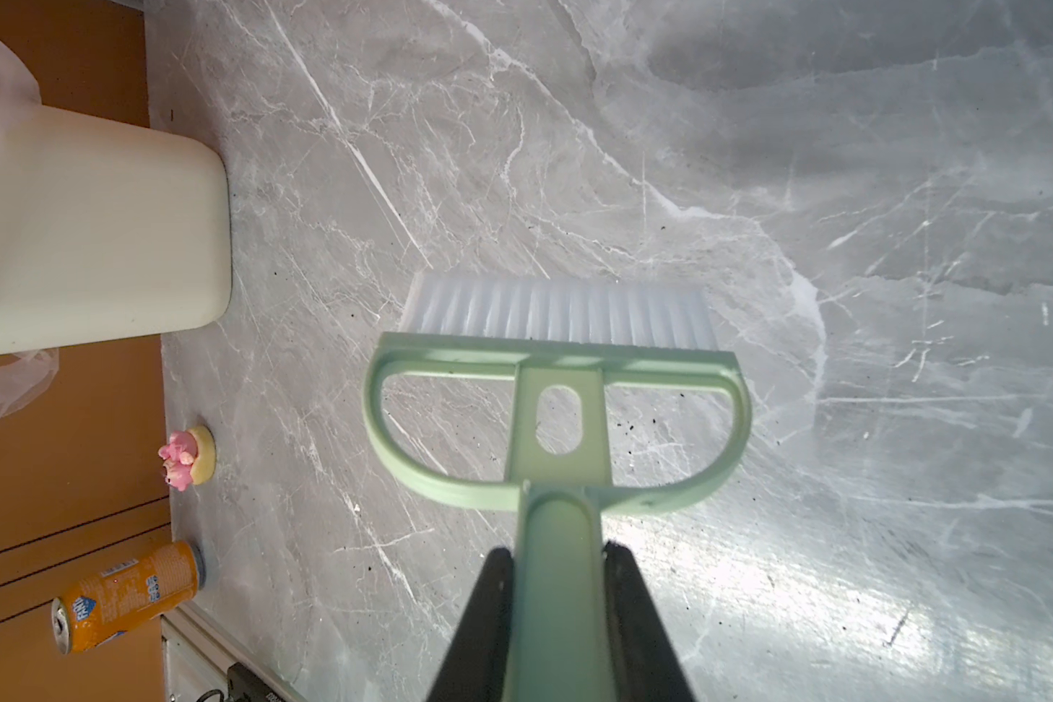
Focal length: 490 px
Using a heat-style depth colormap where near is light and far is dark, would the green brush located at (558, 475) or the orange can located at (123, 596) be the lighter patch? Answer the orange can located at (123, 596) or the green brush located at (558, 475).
the green brush

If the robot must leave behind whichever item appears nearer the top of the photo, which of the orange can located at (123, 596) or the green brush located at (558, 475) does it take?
the orange can

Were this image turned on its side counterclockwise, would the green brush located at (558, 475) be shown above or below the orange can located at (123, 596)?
above

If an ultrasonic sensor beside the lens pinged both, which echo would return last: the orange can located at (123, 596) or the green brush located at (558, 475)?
the orange can

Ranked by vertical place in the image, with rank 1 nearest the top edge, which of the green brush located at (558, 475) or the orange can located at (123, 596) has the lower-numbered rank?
the green brush

